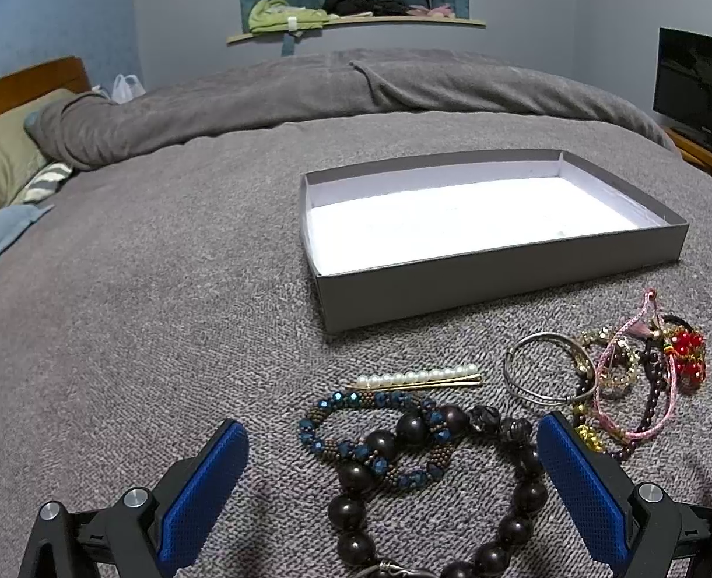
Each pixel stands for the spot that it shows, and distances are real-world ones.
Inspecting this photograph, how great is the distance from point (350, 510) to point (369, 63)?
899mm

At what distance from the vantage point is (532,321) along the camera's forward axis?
0.180 m

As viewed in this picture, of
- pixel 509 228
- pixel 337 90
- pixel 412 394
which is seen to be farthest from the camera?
pixel 337 90

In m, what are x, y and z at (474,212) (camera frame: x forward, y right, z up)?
(0.299, 0.102, 0.069)

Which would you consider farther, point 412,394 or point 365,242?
point 365,242

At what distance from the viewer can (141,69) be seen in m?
1.782

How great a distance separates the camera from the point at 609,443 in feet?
0.408

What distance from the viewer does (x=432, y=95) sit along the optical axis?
695 mm

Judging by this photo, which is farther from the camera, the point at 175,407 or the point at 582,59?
the point at 582,59

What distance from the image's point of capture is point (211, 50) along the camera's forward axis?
1.830 meters

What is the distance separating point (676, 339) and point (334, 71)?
2.787ft

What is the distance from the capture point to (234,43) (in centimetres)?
182.3

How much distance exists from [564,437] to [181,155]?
0.788m

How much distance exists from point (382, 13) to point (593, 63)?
143.8 cm

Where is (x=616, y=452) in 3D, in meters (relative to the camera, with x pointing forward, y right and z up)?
(0.120, 0.118, -0.073)

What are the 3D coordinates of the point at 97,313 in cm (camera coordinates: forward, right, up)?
(25.4, -22.7, -1.5)

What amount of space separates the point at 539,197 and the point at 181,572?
392 mm

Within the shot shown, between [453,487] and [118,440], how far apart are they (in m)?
0.165

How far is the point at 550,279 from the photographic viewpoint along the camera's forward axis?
0.635 feet

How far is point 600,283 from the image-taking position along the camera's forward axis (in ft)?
0.658

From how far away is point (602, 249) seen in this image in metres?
0.187

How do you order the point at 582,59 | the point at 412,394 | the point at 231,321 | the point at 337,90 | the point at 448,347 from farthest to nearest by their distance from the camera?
the point at 582,59 → the point at 337,90 → the point at 231,321 → the point at 448,347 → the point at 412,394

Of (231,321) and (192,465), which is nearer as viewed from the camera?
(192,465)
